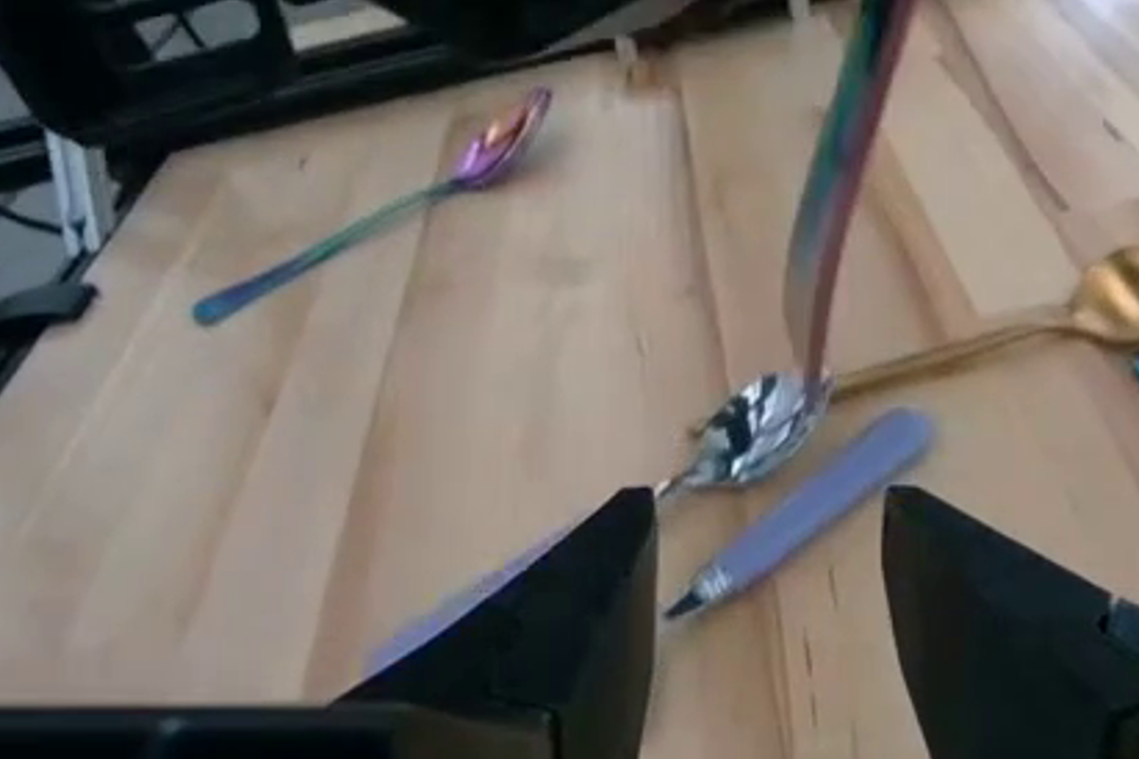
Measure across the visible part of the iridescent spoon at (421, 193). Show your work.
Physical size ≈ 19.0 cm
Endpoints: (212, 326), (540, 119)
Apparent size = √((540 − 212)² + (326 − 119)²) = 388 px
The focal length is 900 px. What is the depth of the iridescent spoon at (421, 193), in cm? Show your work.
Distance from the camera = focal length × physical size ÷ apparent size = 900 × 19.0 ÷ 388 = 44.1 cm
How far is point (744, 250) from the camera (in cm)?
38.4
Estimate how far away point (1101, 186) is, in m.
0.369
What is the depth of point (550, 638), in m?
0.067
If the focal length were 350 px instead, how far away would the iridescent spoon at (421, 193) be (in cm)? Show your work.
Distance from the camera = focal length × physical size ÷ apparent size = 350 × 19.0 ÷ 388 = 17.1 cm
